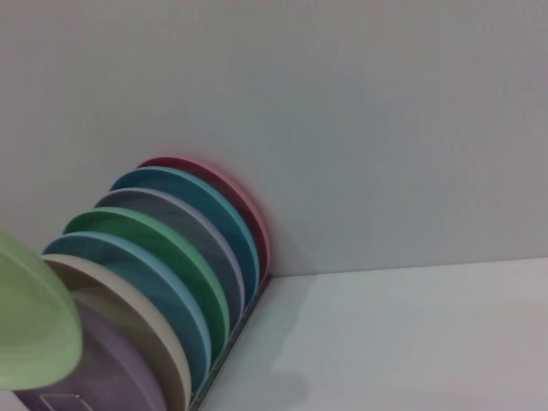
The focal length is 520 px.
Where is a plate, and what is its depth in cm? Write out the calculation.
Position in the image: (94, 284)
Endpoints: (77, 257), (190, 392)
Span in pixels = sqrt((190 - 77)^2 + (392 - 257)^2) = 176 px
Real span: about 14.2 cm
Distance from the camera = focal length * real span / span in pixels = 520 * 14.2 / 176 = 42.0 cm
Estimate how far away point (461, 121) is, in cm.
41.4
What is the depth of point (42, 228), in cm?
75.1
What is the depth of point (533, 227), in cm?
43.9
